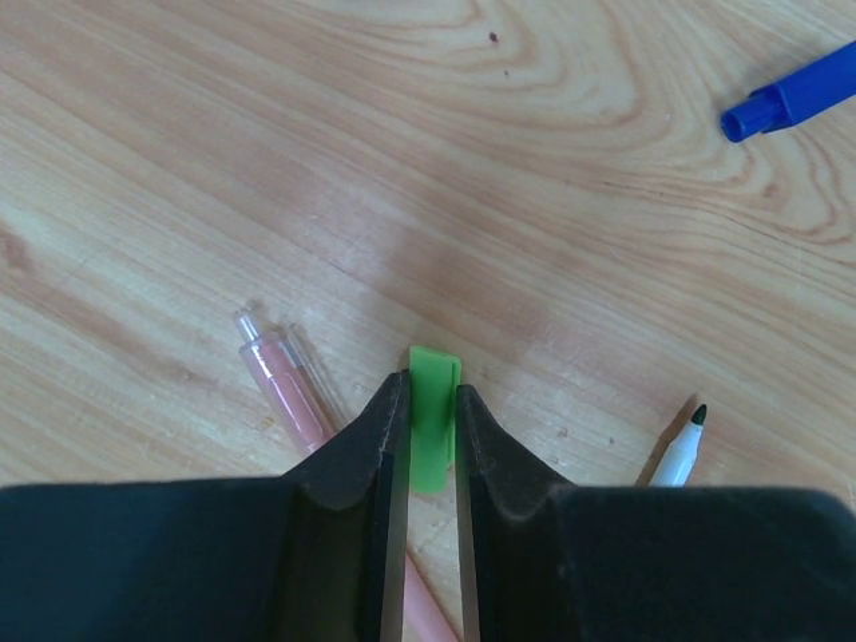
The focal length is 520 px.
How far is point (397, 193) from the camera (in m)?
0.14
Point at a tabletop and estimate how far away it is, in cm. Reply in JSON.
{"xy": [562, 202], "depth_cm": 14.4}
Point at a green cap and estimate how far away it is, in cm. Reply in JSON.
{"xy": [434, 442], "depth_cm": 14.9}
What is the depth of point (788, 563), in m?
0.03
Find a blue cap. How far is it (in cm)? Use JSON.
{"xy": [791, 96], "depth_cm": 12.8}
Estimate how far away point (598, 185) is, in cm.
14.3
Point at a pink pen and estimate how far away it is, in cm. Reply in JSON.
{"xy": [284, 385], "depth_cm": 15.0}
